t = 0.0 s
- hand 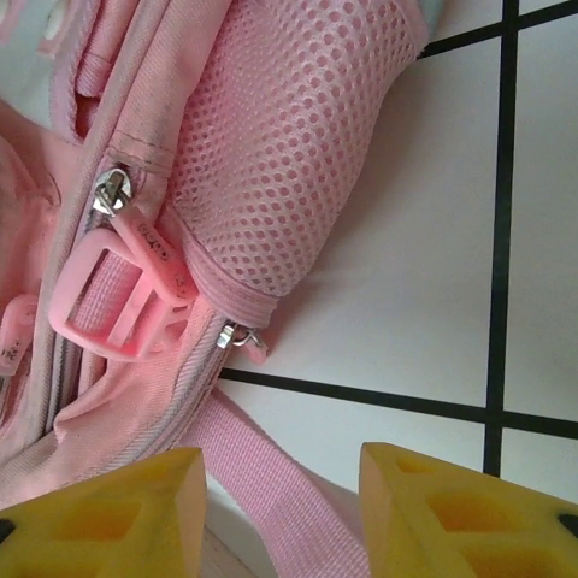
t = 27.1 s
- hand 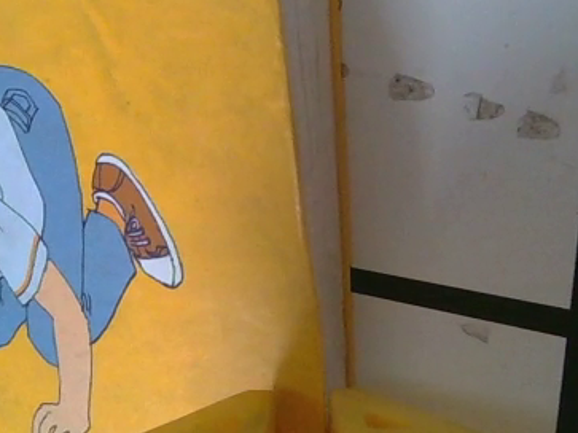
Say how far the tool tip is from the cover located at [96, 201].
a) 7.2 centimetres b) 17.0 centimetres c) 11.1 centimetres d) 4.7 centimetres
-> d
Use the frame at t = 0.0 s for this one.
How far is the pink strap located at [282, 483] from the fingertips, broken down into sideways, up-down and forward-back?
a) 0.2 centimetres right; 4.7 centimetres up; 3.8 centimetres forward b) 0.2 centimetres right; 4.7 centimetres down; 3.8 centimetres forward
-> b
